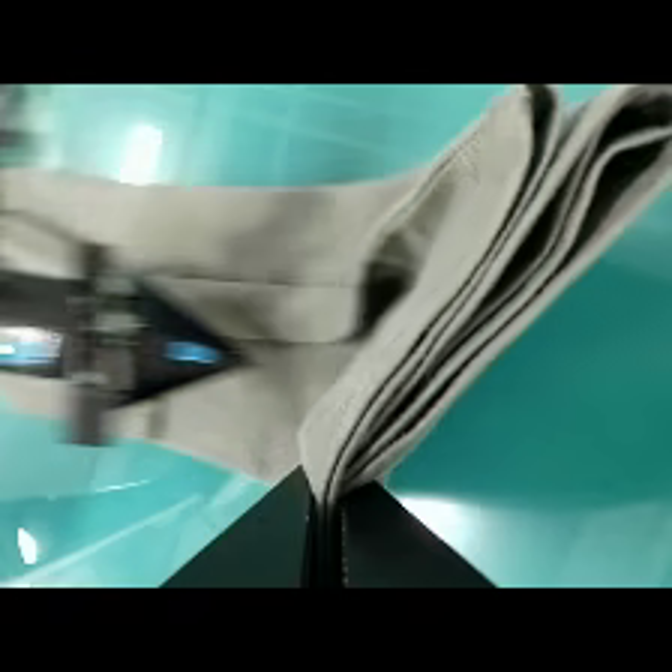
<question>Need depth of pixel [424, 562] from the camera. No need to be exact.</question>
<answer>Around 4 inches.</answer>
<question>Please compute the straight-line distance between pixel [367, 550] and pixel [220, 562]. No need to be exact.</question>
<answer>Around 1 inch.</answer>
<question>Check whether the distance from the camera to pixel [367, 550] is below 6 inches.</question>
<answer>Yes.</answer>
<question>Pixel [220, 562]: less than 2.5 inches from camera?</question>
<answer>No.</answer>
